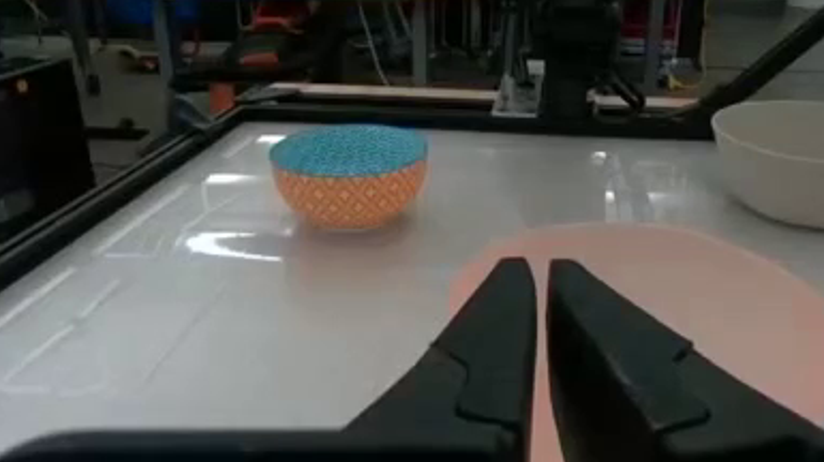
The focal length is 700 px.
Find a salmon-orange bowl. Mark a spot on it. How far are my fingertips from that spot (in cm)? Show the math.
Where the fingertips would meet: pixel (552, 296), depth ≈ 11.0 cm
Salmon-orange bowl: pixel (324, 176), depth ≈ 50.4 cm
Ahead = object depth − fingertip depth = 50.4 − 11.0 = 39.4 cm
Right of the fingertips ≈ -12.9 cm
Down from the fingertips ≈ -1.8 cm
Distance = √(ahead² + right² + down²) = √(39.4² + (-12.9)² + (-1.8)²) = 41.5 cm
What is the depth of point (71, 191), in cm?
281.9
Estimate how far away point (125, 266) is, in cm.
50.3
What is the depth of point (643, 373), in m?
0.069
